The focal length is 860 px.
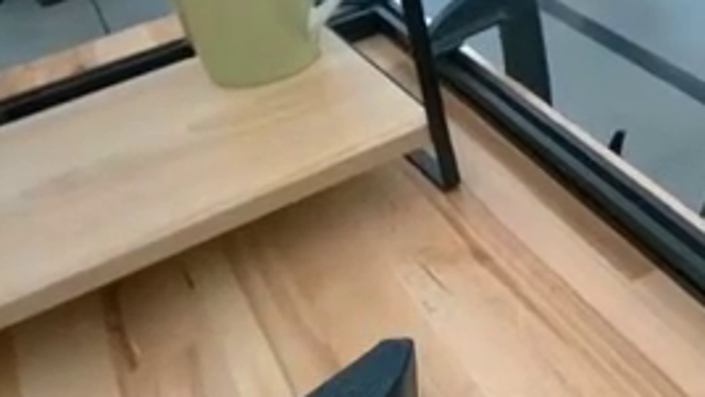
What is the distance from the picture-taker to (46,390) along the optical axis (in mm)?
439

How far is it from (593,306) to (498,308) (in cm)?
4.6

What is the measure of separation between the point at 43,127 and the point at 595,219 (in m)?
0.342

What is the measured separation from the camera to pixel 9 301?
16.72 inches

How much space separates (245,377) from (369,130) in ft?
0.493

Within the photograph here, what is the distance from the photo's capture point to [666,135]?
186.0 cm

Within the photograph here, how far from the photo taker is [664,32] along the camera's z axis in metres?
2.253

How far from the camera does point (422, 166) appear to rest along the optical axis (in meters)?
0.513

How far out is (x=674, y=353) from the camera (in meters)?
0.356

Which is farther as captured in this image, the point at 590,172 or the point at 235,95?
the point at 235,95

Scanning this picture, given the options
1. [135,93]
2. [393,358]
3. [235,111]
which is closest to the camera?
[393,358]

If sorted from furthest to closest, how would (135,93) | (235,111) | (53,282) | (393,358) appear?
(135,93) > (235,111) > (53,282) > (393,358)

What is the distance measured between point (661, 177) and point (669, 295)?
145.1 cm

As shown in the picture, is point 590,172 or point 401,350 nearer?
point 401,350

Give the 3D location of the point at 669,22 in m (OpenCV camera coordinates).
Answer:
(0.885, -0.495, 2.289)

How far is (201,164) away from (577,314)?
0.729ft

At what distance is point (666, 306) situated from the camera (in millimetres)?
380

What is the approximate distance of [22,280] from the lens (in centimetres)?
43.6

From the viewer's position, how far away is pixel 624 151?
6.069 ft

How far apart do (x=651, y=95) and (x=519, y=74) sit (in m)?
1.521

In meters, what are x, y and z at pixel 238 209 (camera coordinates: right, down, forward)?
(-0.055, 0.006, 0.448)

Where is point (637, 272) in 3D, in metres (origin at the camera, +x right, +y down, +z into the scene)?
(0.140, 0.036, 0.402)
